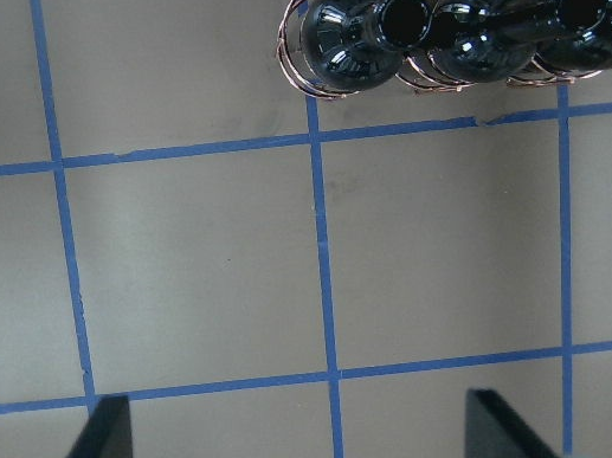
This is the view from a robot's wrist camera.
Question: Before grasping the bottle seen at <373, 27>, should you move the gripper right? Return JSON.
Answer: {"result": true}

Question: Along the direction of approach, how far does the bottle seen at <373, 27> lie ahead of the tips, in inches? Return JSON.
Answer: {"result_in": 4.6}

